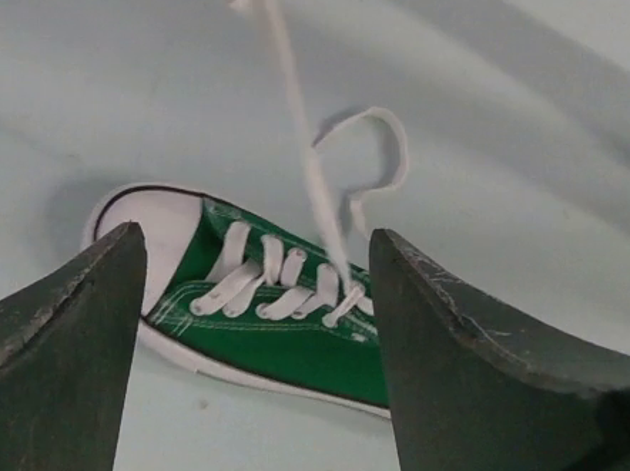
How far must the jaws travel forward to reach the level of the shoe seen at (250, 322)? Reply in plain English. Only counting the approach direction, the shoe seen at (250, 322) is forward of the fingertip plane by 59 mm.
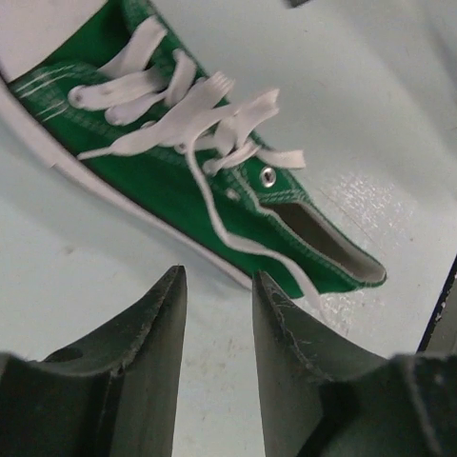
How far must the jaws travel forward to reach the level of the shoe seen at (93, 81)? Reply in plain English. Only counting the approach direction, the shoe seen at (93, 81) is forward of the fingertip plane by 81 mm.
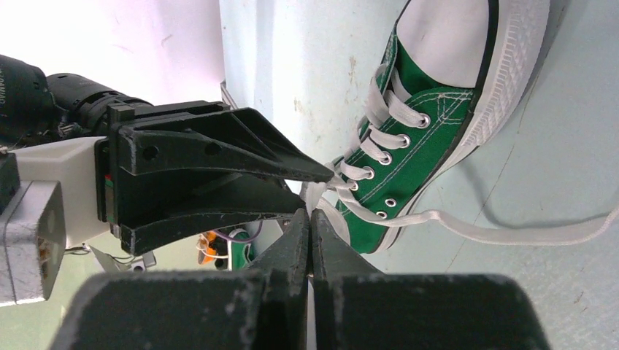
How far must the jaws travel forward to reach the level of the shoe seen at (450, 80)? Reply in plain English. Only counting the approach direction, the shoe seen at (450, 80) is forward of the fingertip plane by 57 mm.
